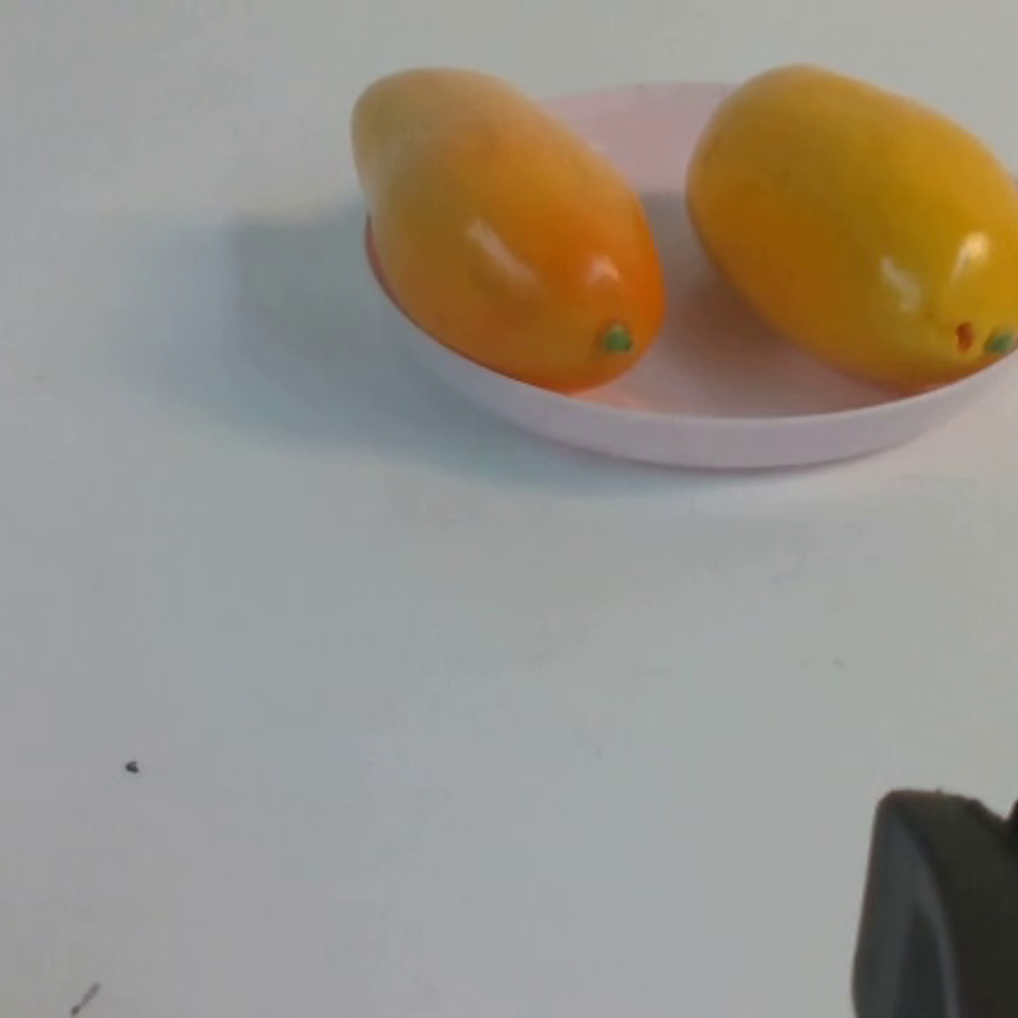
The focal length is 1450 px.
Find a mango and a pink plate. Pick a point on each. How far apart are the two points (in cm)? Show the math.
Mango: at (873, 228), depth ≈ 33.7 cm
Pink plate: at (722, 394), depth ≈ 36.9 cm
Gap across the image ≈ 4.3 cm
Depth gap = 36.9 - 33.7 = 3.2 cm
Straight-line distance = √(gap across the image² + depth gap²) = √(4.3² + 3.2²) = 5.4 cm
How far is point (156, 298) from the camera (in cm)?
41.3
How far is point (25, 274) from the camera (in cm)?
42.5
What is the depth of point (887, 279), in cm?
33.4
